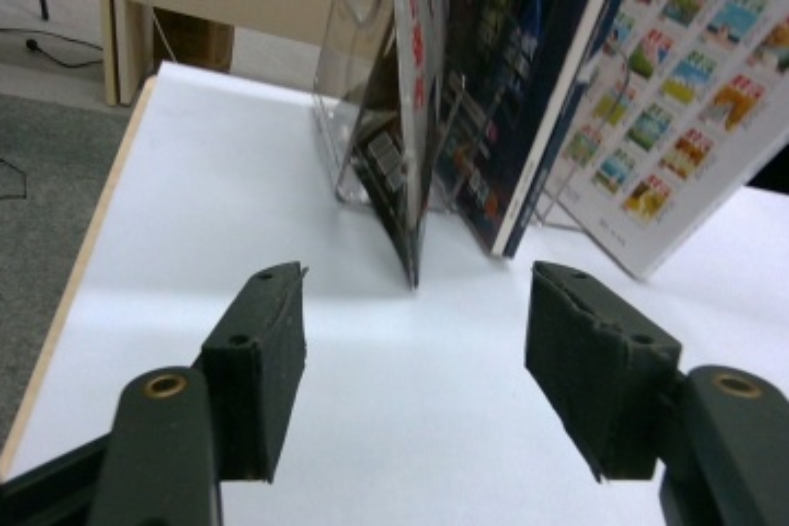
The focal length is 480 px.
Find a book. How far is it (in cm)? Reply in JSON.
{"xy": [684, 121], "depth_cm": 31.0}
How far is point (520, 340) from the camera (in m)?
0.26
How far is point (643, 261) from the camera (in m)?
0.34
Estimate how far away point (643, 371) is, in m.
0.07
